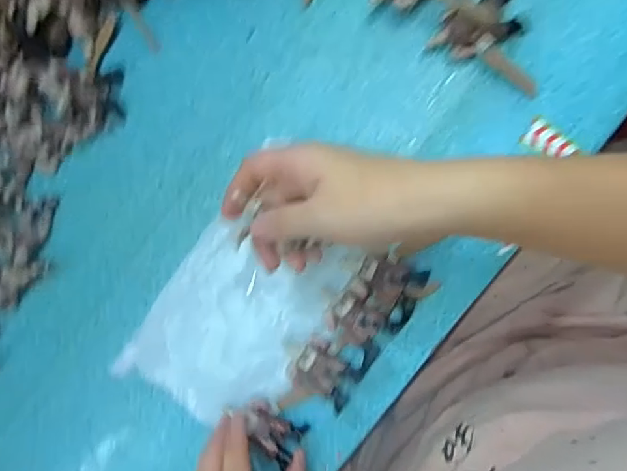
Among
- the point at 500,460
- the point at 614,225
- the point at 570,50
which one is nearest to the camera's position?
the point at 614,225

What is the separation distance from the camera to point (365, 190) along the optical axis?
26.4cm

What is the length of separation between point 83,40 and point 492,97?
0.933ft

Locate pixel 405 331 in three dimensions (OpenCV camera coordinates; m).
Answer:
(0.064, 0.068, 0.366)

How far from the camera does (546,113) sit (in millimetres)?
364

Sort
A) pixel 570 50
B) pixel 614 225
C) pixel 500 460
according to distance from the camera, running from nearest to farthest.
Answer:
pixel 614 225
pixel 500 460
pixel 570 50

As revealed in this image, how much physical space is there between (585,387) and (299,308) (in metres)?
0.202

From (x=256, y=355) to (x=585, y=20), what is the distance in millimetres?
319

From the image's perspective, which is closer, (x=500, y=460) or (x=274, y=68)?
(x=500, y=460)

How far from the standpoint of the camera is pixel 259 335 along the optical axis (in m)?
0.372

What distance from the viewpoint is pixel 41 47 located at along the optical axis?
0.365 m

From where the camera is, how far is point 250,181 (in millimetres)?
314

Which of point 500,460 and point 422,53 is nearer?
point 500,460

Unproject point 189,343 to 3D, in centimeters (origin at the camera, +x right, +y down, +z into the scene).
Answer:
(-9.2, 8.0, 37.8)

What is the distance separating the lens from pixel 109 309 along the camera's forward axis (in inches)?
14.97

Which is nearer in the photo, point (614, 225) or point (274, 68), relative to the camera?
point (614, 225)

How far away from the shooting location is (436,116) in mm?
369

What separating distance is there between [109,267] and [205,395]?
119 millimetres

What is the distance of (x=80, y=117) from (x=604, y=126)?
35.9 centimetres

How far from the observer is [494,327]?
0.473 metres

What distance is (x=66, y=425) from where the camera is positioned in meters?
0.373

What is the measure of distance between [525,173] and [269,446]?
0.232 meters

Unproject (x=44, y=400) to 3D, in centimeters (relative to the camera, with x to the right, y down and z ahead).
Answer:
(-20.2, 12.4, 37.6)
